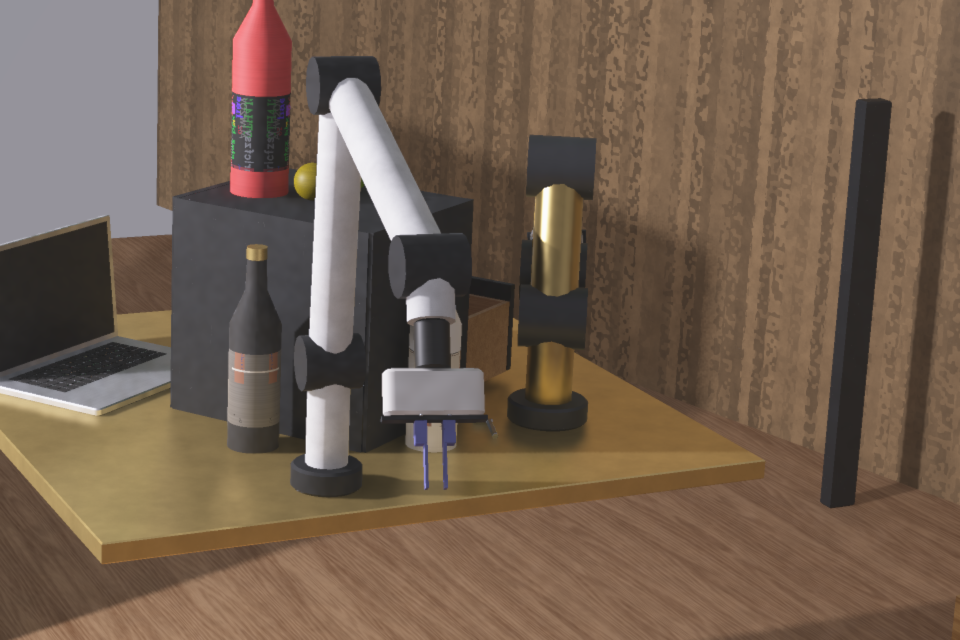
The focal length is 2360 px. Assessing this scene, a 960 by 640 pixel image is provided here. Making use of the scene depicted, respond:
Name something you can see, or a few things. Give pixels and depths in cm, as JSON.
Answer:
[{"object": "bottle", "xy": [254, 363], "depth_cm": 339.9}]

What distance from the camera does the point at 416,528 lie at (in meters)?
5.615

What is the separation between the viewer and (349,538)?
18.146 feet

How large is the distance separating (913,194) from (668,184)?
0.886 meters

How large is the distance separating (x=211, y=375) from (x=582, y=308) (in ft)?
1.871

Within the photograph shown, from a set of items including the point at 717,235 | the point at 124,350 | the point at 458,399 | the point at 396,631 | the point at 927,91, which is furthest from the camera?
the point at 717,235

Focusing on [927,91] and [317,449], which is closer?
[317,449]

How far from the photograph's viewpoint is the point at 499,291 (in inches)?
150.68

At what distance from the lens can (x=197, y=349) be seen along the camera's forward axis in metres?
3.574

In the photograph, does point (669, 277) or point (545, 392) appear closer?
point (545, 392)

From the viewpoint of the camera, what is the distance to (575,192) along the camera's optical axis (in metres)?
3.596

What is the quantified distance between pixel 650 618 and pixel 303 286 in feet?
6.366

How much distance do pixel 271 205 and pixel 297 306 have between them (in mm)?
165

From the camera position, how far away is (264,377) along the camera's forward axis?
3.409 meters

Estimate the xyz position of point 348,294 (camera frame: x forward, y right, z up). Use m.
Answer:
(3.215, -0.179, 0.035)

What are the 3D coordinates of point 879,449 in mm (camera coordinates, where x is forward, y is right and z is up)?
(6137, 1039, -337)

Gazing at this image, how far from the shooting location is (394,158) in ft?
9.772

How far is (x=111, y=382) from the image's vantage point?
3.697 m
